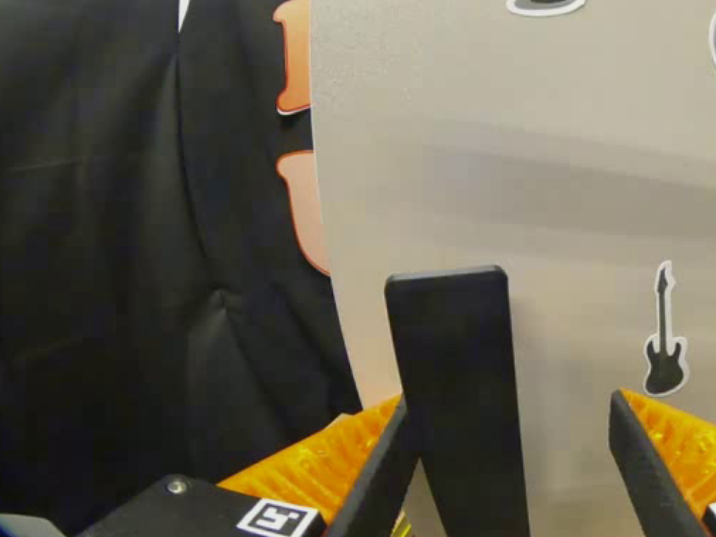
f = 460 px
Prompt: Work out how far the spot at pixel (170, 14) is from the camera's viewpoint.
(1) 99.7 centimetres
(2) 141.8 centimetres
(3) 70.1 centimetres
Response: (1)

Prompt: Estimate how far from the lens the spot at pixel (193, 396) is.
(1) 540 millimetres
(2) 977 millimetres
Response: (2)

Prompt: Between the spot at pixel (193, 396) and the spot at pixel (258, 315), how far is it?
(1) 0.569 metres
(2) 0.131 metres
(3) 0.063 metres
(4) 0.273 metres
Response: (4)

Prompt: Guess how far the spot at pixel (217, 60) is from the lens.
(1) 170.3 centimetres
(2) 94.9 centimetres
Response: (2)

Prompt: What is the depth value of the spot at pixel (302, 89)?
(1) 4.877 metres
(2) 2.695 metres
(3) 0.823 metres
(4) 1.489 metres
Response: (3)

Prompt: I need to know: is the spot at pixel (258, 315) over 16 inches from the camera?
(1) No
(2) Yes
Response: (2)

